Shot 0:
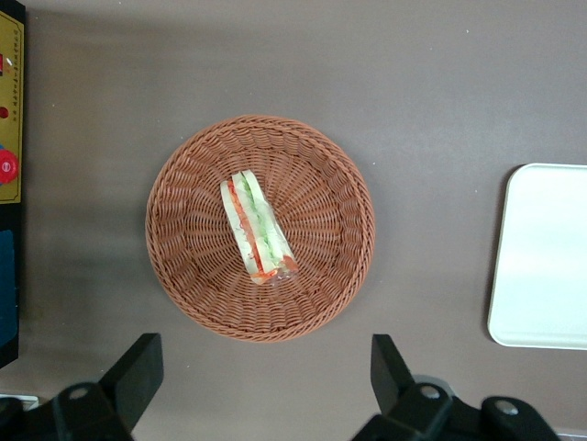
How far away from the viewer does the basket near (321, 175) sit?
47.8 centimetres
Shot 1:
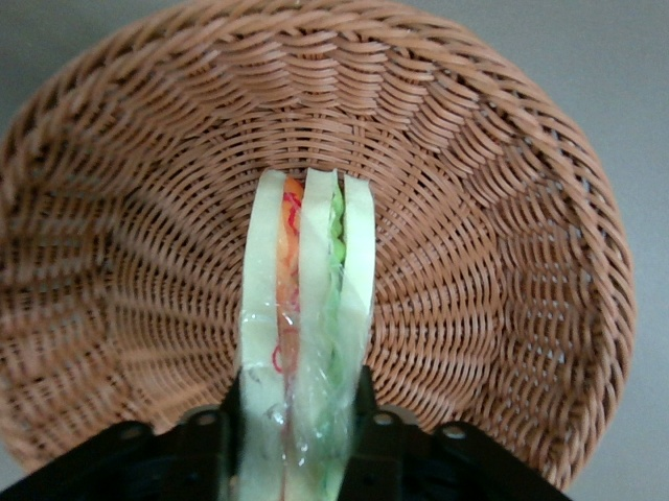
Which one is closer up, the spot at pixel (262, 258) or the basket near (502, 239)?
the spot at pixel (262, 258)
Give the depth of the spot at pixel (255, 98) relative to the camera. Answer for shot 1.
18.2 centimetres
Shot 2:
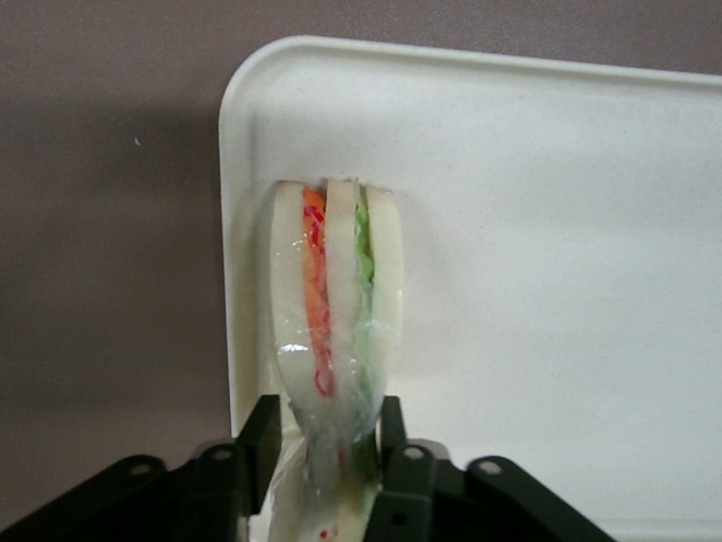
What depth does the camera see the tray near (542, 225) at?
19.7 centimetres
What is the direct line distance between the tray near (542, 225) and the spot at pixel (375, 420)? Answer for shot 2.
11.8 centimetres
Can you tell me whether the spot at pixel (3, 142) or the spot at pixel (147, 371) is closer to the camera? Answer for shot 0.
the spot at pixel (147, 371)
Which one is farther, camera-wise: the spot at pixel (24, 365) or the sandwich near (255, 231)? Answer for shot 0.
the spot at pixel (24, 365)
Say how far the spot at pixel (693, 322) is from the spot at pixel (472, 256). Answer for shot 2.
12.4 centimetres
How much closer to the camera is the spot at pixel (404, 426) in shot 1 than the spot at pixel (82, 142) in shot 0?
37.6 centimetres
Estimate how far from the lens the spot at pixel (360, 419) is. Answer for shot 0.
54.9 centimetres
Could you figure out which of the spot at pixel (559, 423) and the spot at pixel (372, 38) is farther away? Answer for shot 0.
the spot at pixel (559, 423)
